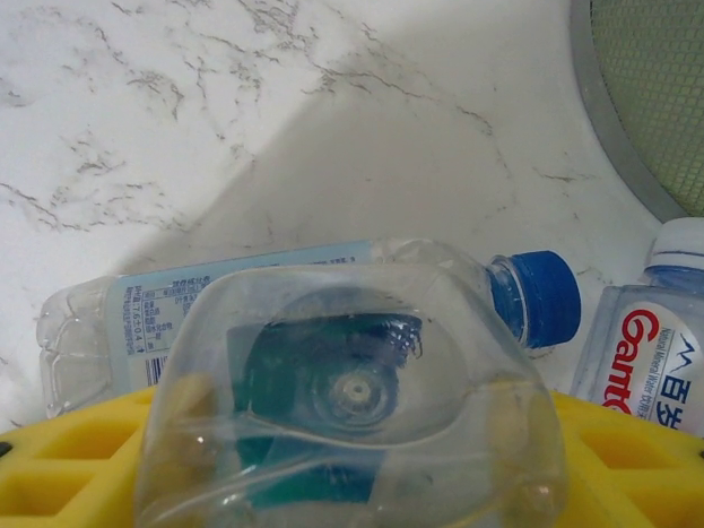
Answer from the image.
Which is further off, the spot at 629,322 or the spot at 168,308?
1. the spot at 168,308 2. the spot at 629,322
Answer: 2
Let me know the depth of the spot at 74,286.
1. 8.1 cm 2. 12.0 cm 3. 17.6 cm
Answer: 3
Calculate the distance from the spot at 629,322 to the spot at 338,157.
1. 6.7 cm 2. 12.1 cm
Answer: 2
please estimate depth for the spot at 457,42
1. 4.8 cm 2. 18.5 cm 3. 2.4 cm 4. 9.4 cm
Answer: 2
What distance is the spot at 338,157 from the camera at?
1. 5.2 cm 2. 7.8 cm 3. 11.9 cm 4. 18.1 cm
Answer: 4
